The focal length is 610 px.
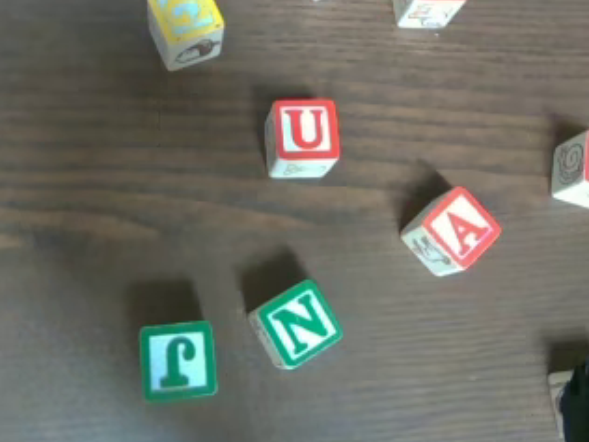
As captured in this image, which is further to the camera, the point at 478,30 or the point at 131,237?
the point at 478,30

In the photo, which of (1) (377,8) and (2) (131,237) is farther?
(1) (377,8)

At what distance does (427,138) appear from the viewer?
33.2cm

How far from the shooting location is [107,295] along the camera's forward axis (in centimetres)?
28.2

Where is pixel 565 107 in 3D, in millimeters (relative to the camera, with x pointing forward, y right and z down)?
(353, 155, -66)

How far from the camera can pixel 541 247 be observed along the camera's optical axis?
0.33 metres

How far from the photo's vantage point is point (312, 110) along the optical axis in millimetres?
288

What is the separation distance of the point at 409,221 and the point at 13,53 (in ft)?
0.73

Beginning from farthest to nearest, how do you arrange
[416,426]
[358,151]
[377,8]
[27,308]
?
[377,8] → [358,151] → [416,426] → [27,308]

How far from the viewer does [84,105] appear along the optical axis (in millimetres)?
299

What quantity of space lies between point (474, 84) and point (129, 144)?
19.4cm

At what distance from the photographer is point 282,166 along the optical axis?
292 millimetres

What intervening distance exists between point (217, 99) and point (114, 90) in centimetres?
5.3

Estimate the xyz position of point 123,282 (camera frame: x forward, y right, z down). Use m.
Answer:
(0.285, -0.081, 0.029)

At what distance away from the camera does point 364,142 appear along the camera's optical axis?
0.32 m

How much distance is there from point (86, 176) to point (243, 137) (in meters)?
0.08

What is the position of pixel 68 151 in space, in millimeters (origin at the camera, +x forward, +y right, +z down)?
(293, -112, -34)

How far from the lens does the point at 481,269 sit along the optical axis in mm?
321

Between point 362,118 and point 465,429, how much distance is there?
16.4 centimetres

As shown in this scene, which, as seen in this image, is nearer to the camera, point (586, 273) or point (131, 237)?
point (131, 237)

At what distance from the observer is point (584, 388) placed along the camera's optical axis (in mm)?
92

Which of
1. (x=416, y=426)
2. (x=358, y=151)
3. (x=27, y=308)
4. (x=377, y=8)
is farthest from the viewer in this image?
(x=377, y=8)

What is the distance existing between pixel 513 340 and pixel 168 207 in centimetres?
18.6
